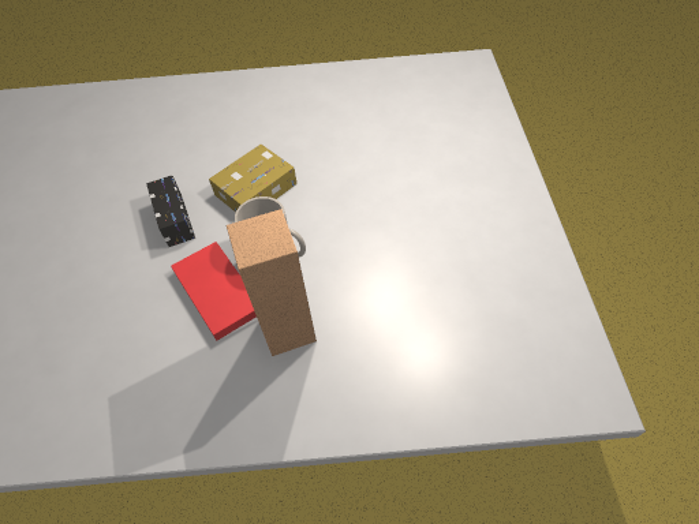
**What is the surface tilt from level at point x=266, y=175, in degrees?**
1°

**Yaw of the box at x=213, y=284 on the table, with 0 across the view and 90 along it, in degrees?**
55°

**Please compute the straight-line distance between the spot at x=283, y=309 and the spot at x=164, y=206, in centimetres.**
37.4 cm

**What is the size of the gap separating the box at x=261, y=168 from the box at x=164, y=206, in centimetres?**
6.1 cm

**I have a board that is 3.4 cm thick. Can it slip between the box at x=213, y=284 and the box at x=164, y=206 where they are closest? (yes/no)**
yes

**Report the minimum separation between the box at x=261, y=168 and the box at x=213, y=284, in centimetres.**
7.7 cm

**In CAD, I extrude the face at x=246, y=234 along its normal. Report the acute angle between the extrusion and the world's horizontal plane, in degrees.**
90°

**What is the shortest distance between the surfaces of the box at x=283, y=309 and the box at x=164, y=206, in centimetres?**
22.6 cm

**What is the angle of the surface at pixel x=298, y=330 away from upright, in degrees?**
0°

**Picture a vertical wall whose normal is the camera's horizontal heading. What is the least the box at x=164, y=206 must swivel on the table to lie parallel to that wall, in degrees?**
67°

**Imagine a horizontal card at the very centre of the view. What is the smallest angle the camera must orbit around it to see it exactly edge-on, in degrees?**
54°

